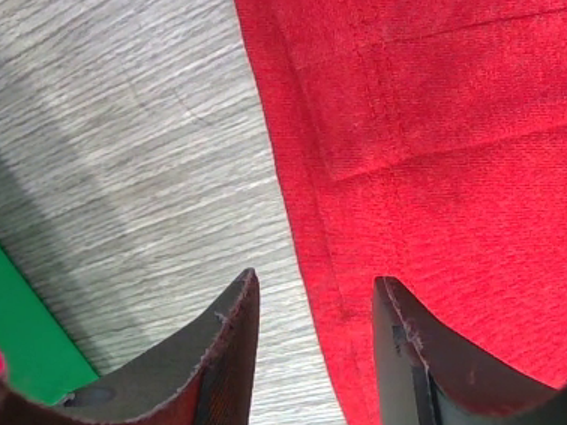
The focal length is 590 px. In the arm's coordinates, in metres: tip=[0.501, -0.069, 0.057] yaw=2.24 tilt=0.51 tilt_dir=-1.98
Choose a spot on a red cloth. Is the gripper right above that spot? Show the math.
Red cloth: pixel (533, 57)
Spot straight below the gripper: (351, 220)
Error right in the picture ≈ 0.047 m
Error up in the picture ≈ 0.052 m
Picture right, in the arm's axes = (cos(yaw), sin(yaw)) = (cos(2.24), sin(2.24)) = (-0.620, 0.784)
Picture up, in the arm's axes = (-sin(yaw), cos(yaw)) = (-0.784, -0.620)
Move = error right × picture right + error up × picture up = 0.047 × (-0.620, 0.784) + 0.052 × (-0.784, -0.620) = (-0.070, 0.005) m
Goal = tip + move = (0.501, -0.069) + (-0.070, 0.005) = (0.431, -0.064) m
Length of the move = √((-0.070)² + 0.005²) = 0.070 m
Lined up (within 0.02 m)? 0.070 ≥ 0.02, so no
